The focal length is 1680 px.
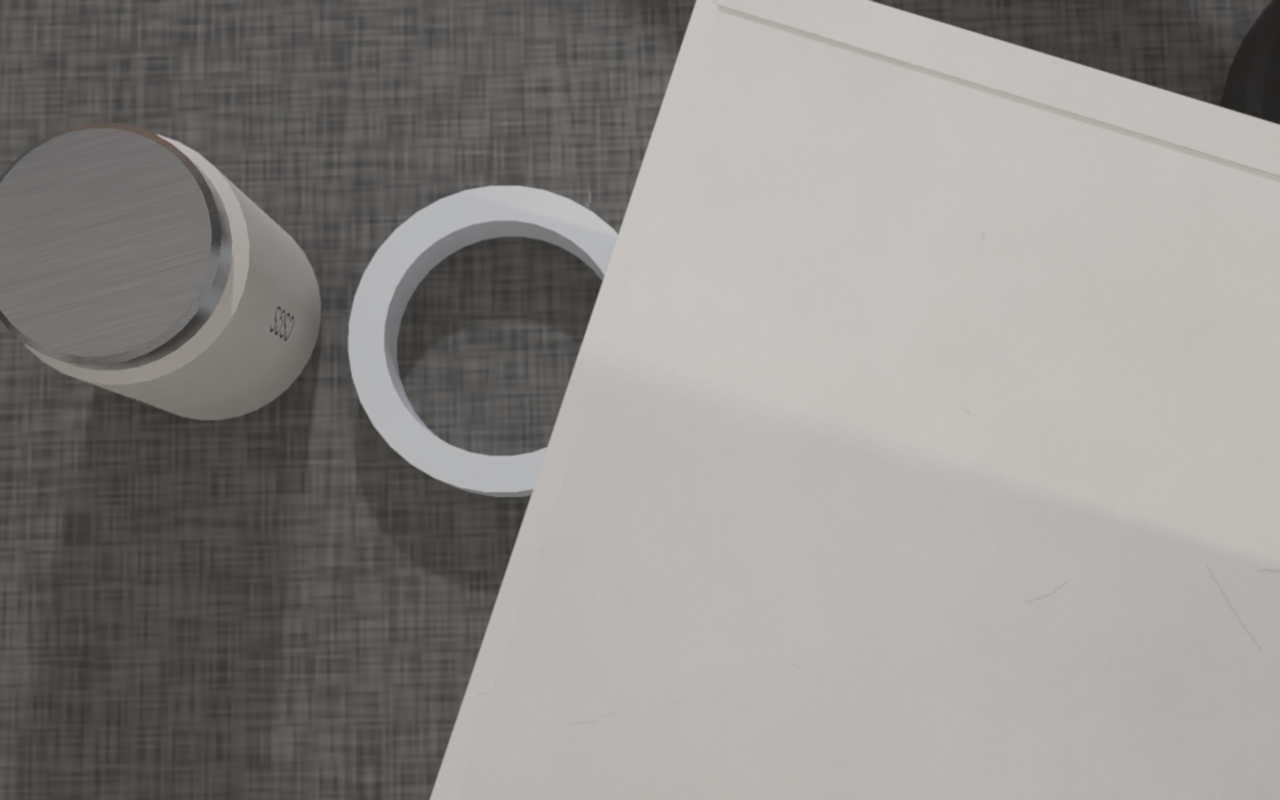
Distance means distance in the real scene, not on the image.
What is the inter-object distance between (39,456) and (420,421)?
129 millimetres

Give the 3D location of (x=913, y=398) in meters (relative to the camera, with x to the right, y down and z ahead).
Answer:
(0.044, 0.000, 0.272)

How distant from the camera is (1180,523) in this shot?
0.881 ft

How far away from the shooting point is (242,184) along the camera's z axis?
0.568 meters

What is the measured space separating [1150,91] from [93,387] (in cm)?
39.2

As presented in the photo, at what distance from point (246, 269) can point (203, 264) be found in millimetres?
21

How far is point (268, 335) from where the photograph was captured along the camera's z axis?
50.1 centimetres

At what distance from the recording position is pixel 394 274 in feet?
1.765

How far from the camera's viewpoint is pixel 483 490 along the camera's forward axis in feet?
1.736

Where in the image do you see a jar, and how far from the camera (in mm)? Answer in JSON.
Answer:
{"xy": [152, 274], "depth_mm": 445}

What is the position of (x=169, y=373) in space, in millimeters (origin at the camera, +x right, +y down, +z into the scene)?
(-129, -7, 462)

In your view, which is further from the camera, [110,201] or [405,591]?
[405,591]

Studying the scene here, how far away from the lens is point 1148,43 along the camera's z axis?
0.565m

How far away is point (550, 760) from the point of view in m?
0.267

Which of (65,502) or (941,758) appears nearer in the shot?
(941,758)

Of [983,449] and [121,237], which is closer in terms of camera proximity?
[983,449]

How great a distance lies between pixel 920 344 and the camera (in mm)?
273

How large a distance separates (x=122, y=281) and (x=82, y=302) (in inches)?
0.47
